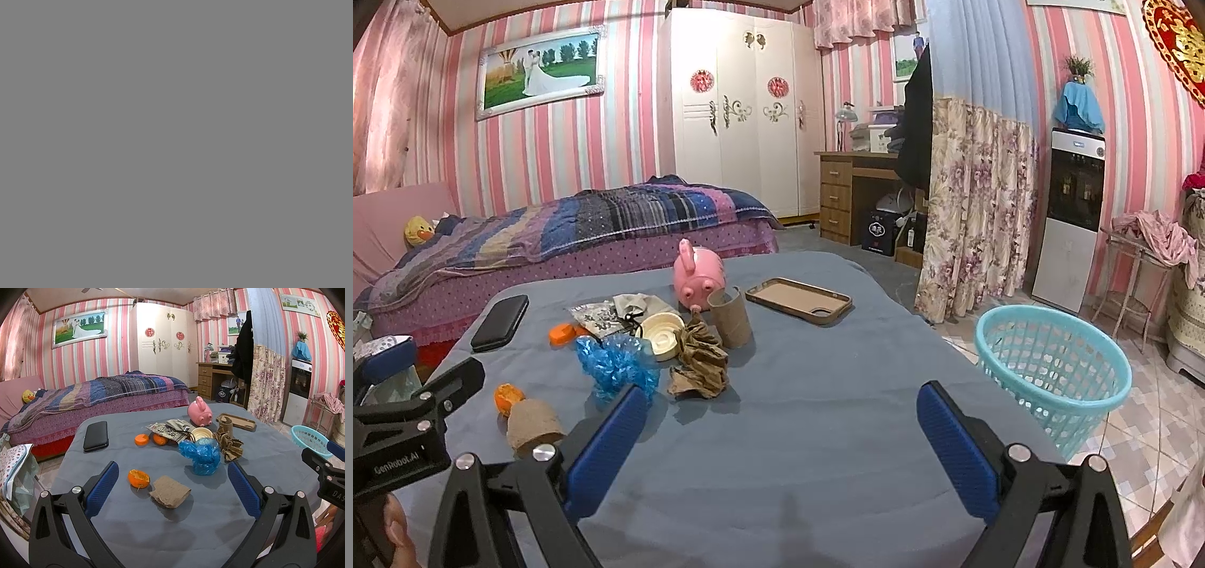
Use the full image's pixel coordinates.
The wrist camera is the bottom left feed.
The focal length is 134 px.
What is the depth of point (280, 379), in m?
1.198
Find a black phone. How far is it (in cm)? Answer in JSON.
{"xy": [96, 435], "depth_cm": 36.7}
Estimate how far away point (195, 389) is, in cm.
324.7
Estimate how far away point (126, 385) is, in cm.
117.9
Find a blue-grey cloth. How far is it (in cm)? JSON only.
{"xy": [172, 525], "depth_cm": 16.2}
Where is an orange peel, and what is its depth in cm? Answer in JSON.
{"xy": [139, 478], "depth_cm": 22.2}
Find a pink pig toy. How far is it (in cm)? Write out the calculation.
Position in the image: (199, 415)
Endpoints: (190, 403), (209, 425)
Span in the image = √((209 - 190)² + (425 - 403)²) = 29 px
True span ≈ 9.7 cm
Distance = focal length · true span / span in the image = 134 · 9.7 / 29 = 44.8 cm
